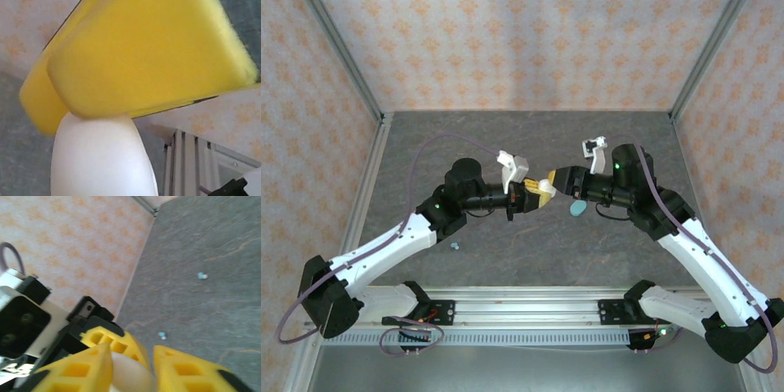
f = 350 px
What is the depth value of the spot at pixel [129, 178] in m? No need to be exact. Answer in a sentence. In this image, the depth of the spot at pixel [129, 178] is roughly 0.07 m.
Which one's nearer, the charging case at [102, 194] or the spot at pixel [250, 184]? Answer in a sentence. In the comparison between the charging case at [102, 194] and the spot at pixel [250, 184], the closer to the camera is the charging case at [102, 194].
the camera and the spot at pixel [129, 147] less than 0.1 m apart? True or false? True
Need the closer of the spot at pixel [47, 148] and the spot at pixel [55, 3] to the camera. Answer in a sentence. Measured from the camera, the closer of the spot at pixel [47, 148] and the spot at pixel [55, 3] is the spot at pixel [47, 148].
